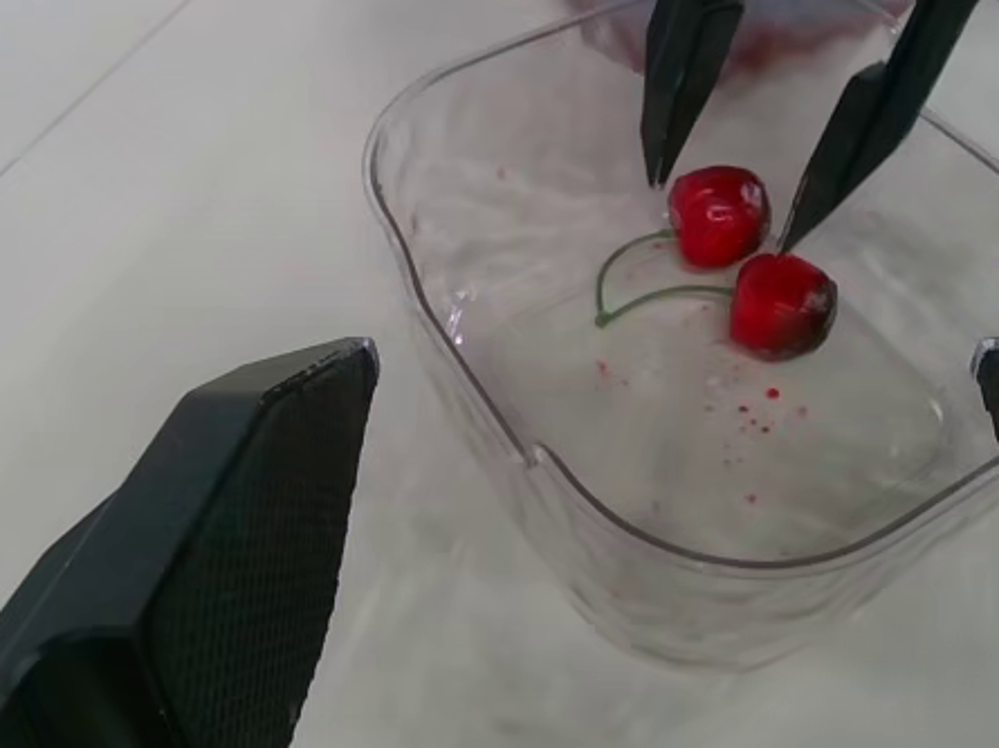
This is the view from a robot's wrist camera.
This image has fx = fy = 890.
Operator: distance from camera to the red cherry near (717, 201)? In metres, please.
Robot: Around 0.275 metres.
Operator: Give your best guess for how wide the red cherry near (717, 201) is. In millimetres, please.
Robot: Around 31 millimetres.
